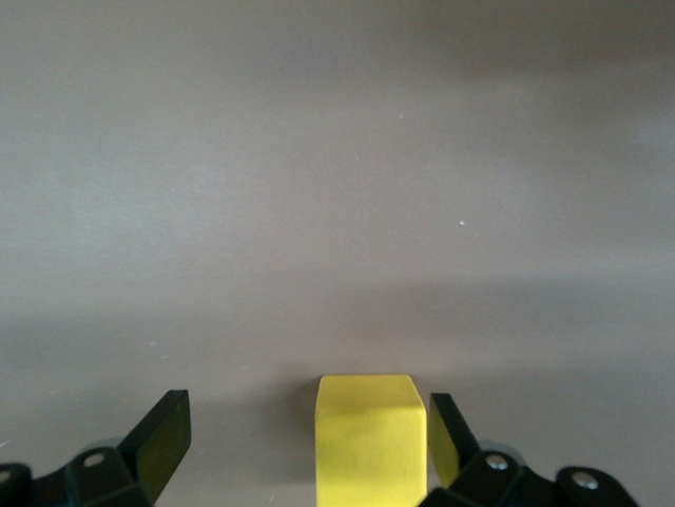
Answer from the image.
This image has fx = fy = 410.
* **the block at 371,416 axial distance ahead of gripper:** 15 millimeters
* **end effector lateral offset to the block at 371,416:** 25 millimeters right
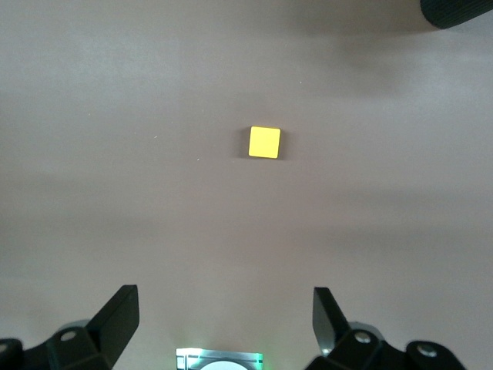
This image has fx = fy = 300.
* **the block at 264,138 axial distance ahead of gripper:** 362 millimeters
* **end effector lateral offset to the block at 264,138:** 42 millimeters right
